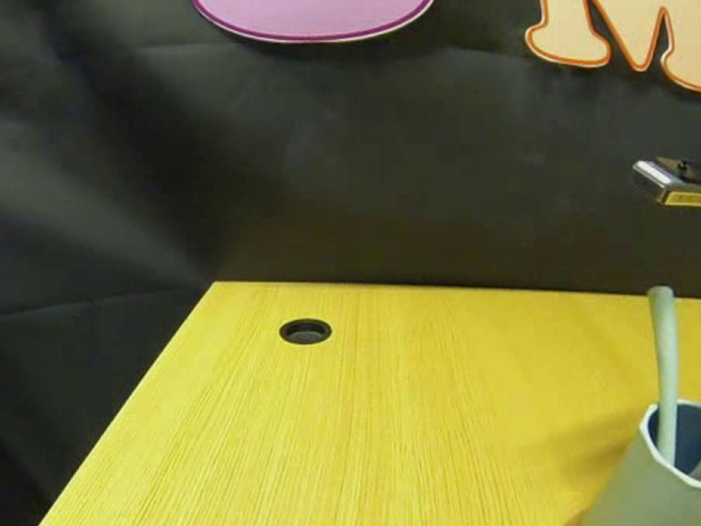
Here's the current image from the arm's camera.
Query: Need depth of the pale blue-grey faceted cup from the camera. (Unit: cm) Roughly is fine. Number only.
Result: 19
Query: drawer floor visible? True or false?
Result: false
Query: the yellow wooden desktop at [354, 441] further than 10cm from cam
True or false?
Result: true
